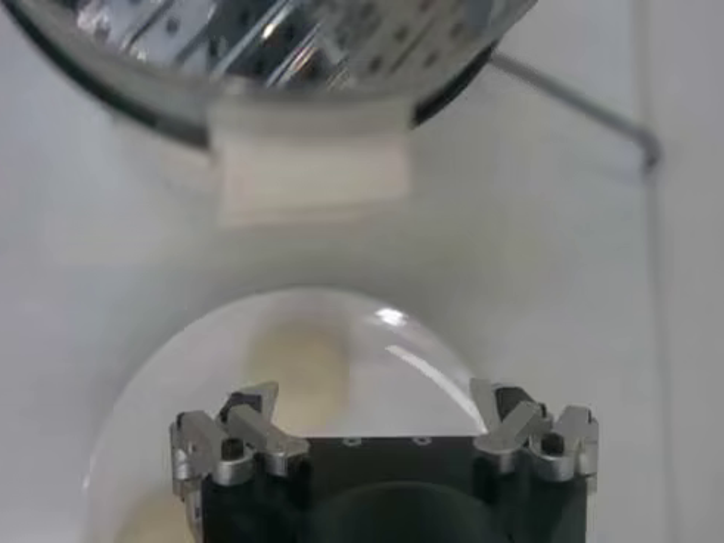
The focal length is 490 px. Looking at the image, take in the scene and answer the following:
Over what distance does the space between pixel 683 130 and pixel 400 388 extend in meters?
0.37

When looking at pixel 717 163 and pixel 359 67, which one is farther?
pixel 717 163

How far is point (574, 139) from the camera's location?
1.478 feet

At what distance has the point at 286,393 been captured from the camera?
1.226ft

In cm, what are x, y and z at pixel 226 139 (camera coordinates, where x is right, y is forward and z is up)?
(-5.4, 19.4, 5.3)

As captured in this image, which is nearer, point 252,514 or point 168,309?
point 252,514

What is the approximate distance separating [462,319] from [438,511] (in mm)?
292

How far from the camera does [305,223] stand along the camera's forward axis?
1.299ft

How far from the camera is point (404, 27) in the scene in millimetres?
269

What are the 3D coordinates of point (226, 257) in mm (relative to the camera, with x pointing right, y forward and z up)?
(-107, 381, 11)

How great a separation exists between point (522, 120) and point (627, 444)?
30.5 cm

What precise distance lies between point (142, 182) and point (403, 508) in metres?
0.33

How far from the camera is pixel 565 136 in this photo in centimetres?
44.9

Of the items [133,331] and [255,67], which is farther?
[133,331]

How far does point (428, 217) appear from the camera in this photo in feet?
1.37

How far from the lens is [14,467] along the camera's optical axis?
1.108 ft

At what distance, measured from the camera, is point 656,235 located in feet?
1.49

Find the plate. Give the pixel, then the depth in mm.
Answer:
(438,362), 390 mm
